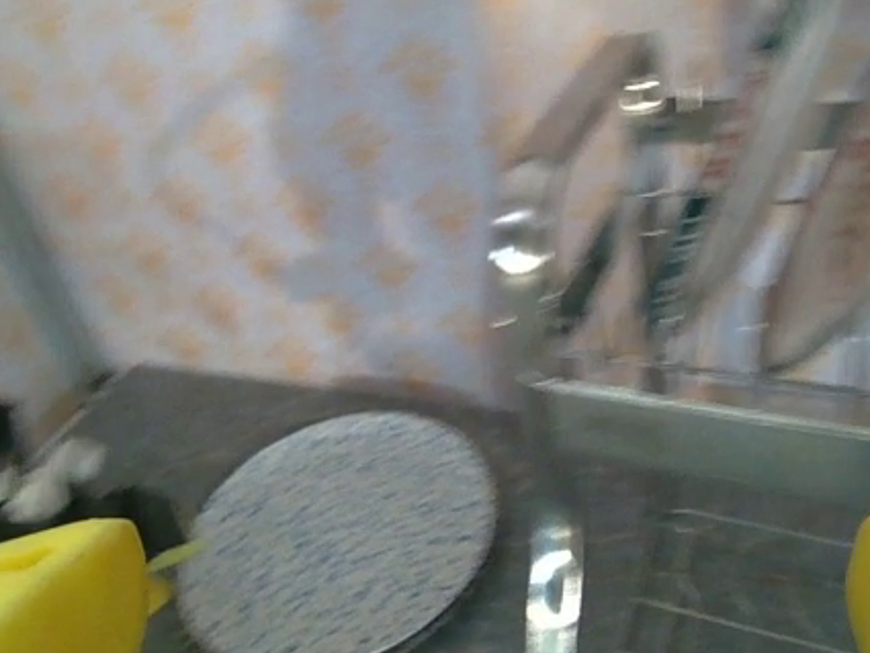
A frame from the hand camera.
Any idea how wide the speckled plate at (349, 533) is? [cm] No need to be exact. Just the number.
26
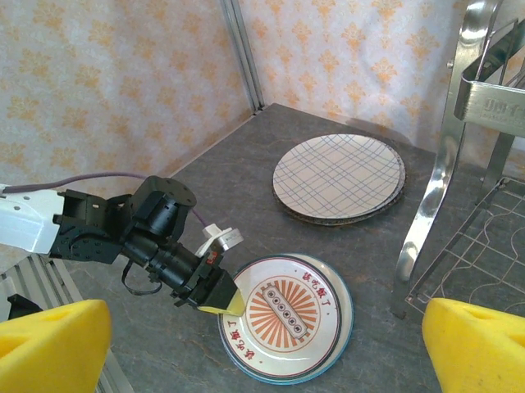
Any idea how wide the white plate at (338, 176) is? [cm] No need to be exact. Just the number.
26
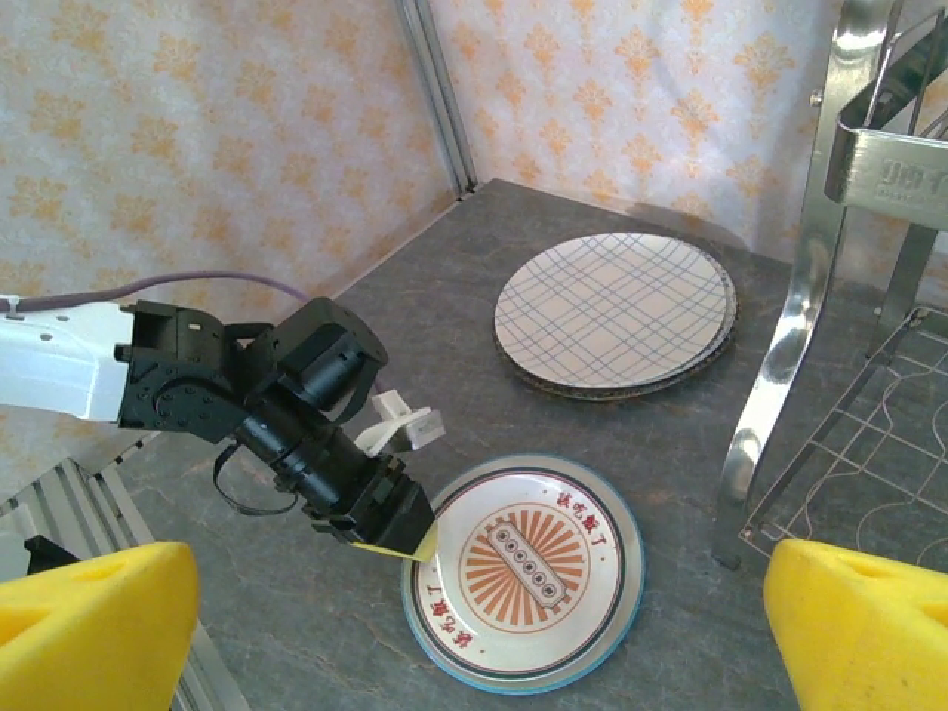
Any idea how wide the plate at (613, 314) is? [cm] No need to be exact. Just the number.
26
